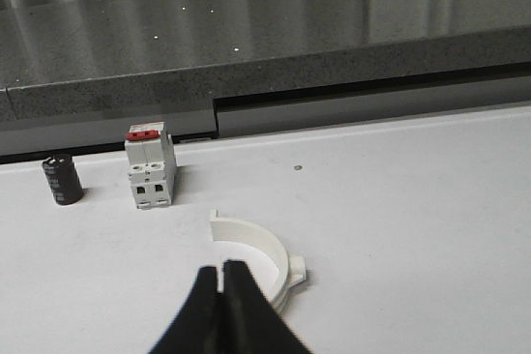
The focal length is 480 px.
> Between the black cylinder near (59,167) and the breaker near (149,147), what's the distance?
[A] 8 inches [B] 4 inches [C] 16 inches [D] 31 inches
B
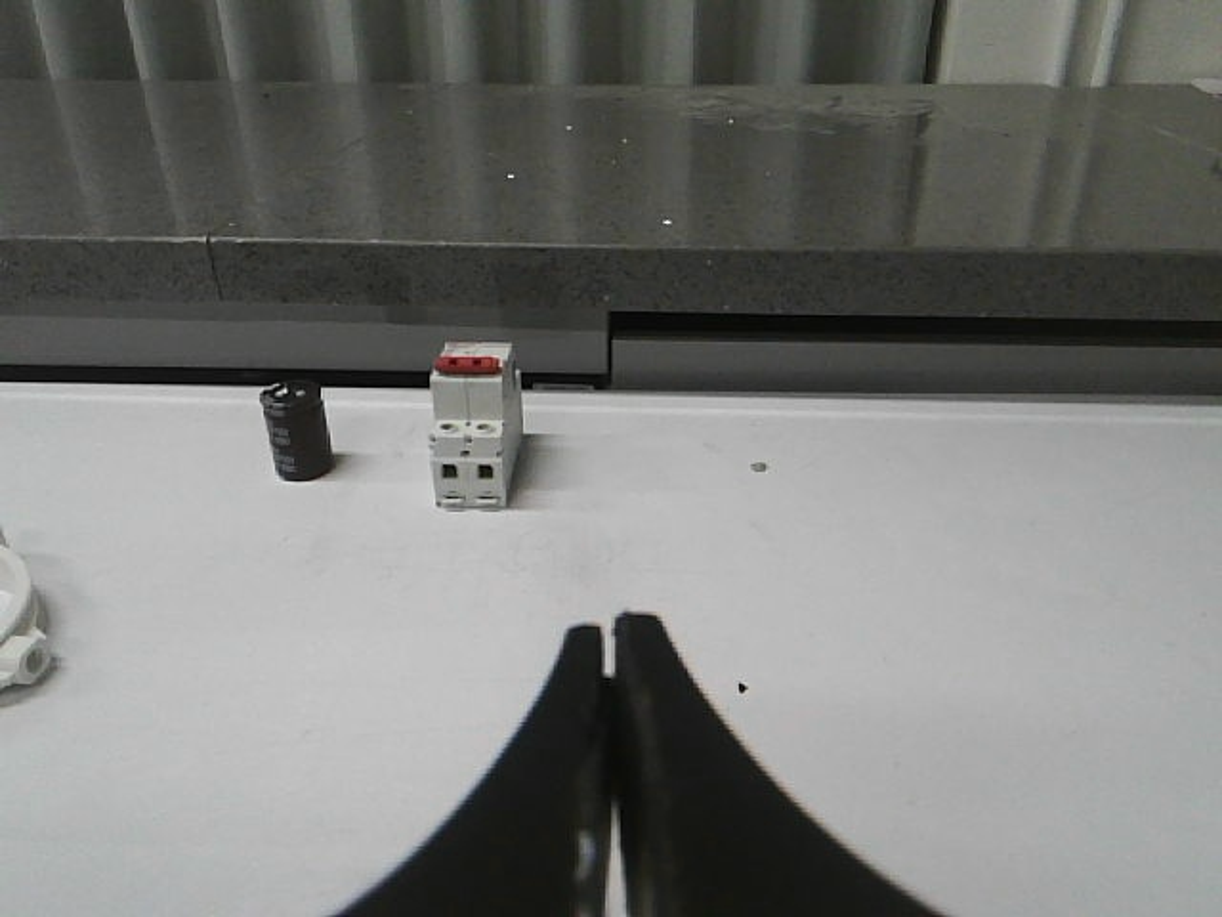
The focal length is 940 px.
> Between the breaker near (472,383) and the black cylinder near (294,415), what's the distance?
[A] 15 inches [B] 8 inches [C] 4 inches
C
